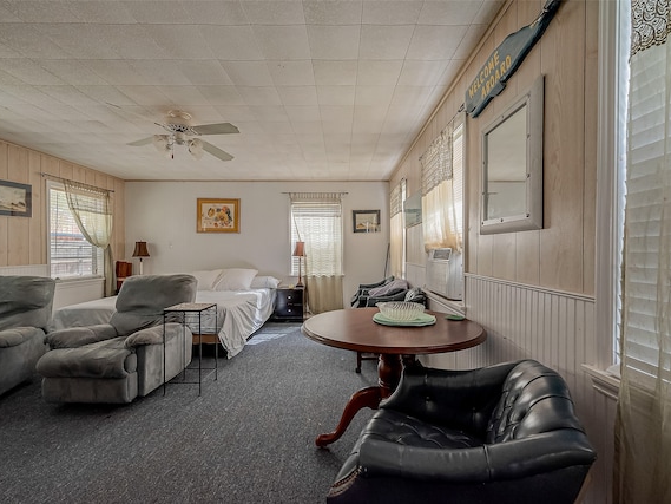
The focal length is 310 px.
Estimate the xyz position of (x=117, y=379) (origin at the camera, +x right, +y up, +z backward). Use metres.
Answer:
(-1.62, -0.95, -2.34)

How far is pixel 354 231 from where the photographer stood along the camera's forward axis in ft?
18.3

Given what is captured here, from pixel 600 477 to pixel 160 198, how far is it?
6390mm

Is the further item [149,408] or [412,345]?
[149,408]

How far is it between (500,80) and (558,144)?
0.64 meters

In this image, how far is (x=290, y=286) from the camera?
533 cm

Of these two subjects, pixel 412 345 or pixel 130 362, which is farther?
pixel 130 362

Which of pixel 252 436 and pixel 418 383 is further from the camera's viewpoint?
pixel 252 436

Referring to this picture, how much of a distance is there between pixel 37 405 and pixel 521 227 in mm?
3569

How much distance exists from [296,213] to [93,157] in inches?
117

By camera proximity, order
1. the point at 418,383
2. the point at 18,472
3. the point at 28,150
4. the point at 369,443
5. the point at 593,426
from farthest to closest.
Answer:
the point at 28,150 → the point at 18,472 → the point at 418,383 → the point at 593,426 → the point at 369,443

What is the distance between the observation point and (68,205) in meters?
4.60

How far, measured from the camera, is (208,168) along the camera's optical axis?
4812 millimetres

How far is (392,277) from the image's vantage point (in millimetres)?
4479

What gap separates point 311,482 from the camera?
1.61 meters

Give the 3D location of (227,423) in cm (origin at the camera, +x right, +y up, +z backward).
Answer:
(-76, -120, -218)

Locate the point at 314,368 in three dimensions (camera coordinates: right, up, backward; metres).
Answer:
(-0.21, -1.19, -3.15)

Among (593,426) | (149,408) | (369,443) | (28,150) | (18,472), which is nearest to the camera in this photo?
(369,443)

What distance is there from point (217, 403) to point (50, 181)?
4135 millimetres

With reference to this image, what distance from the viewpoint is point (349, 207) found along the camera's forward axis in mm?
5561

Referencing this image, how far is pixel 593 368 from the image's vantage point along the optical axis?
99 cm

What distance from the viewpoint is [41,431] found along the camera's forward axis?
6.84ft

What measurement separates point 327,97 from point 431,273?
1804 millimetres
